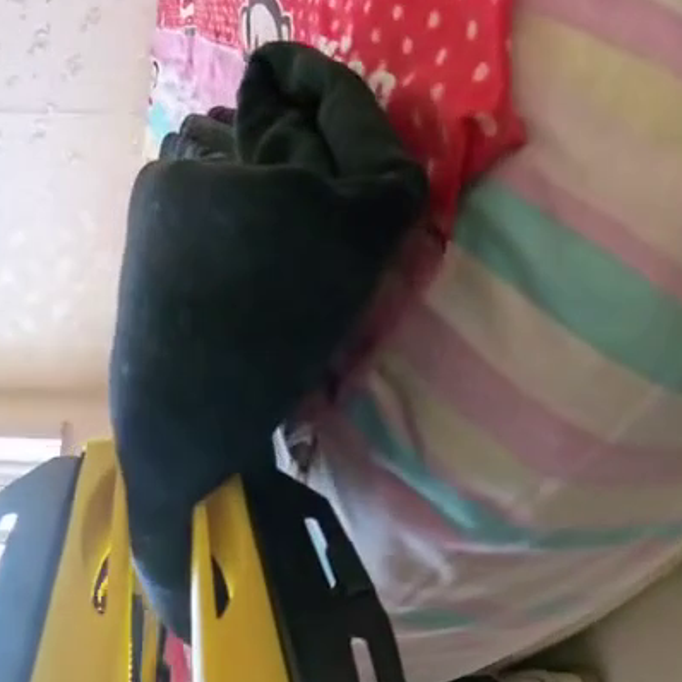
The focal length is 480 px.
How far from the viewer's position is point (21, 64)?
4.084 feet

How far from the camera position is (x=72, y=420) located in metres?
1.895

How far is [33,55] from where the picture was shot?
49.15 inches

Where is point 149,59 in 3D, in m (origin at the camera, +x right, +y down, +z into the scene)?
(-0.539, -0.974, 1.417)

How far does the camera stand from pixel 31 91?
4.305 ft

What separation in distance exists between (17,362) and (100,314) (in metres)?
0.485

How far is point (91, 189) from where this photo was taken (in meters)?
1.595

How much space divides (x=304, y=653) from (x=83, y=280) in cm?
203.1

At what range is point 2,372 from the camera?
1.853m

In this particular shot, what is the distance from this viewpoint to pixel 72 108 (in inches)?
55.35

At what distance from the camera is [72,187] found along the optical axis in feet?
5.117

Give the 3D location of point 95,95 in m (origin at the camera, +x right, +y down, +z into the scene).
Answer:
(-0.742, -0.885, 1.414)

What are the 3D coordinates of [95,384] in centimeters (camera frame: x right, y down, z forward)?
(-116.2, 17.8, 207.5)

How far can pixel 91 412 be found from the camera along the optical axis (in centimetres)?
197.5
